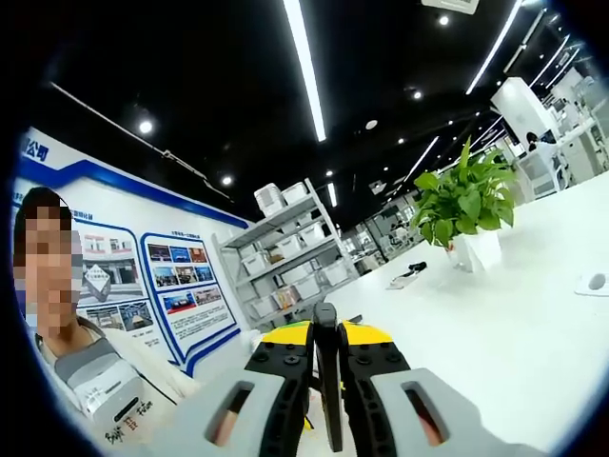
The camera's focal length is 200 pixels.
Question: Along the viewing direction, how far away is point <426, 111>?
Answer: Along the camera's viewing axis, point <426, 111> is 328.3 cm out.

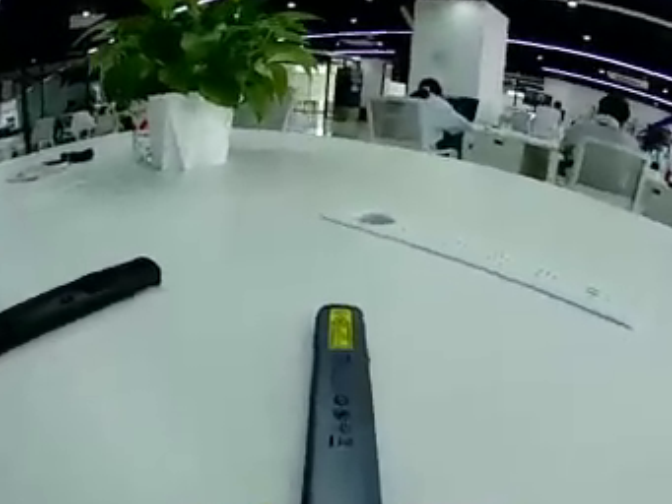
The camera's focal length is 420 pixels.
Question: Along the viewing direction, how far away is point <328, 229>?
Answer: Along the camera's viewing axis, point <328, 229> is 38.2 cm out.

